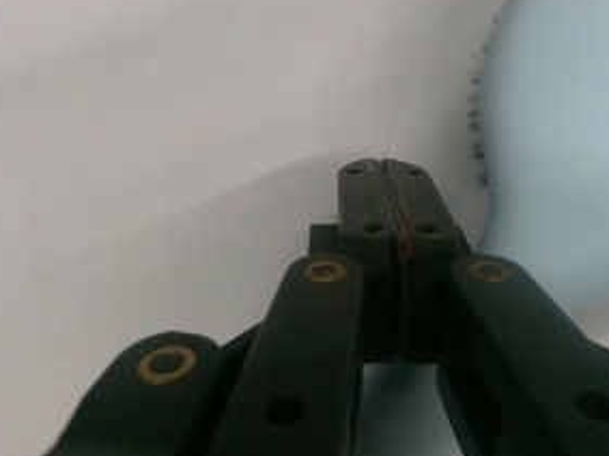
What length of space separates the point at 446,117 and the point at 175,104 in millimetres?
68

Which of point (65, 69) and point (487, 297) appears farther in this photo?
point (65, 69)

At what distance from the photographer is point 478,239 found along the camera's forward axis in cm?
10.1

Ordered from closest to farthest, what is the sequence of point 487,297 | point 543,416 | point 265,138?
1. point 543,416
2. point 487,297
3. point 265,138

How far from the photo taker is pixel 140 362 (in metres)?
0.064

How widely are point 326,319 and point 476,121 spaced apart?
7.2 centimetres

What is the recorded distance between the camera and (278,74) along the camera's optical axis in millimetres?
118

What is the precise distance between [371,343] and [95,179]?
0.082 metres

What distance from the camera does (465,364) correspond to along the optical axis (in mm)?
70

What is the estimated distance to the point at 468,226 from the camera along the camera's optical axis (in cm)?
10.3

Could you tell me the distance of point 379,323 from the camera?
83 mm

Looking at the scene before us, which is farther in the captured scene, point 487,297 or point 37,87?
point 37,87

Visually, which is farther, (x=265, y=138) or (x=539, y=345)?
(x=265, y=138)

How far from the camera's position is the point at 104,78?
12.3 centimetres

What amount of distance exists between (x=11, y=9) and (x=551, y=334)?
143 mm

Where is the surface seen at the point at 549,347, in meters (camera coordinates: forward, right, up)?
(0.057, 0.032, -0.016)

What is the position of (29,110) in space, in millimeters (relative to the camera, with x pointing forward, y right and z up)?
(125, -69, 29)

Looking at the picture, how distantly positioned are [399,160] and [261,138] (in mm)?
35

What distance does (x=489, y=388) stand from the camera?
62mm

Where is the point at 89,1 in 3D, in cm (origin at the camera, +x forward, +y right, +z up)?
(12.4, -5.4, 5.7)

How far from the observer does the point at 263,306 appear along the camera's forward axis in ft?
0.387

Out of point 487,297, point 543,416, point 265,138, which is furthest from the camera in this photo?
point 265,138

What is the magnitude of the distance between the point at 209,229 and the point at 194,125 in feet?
0.086
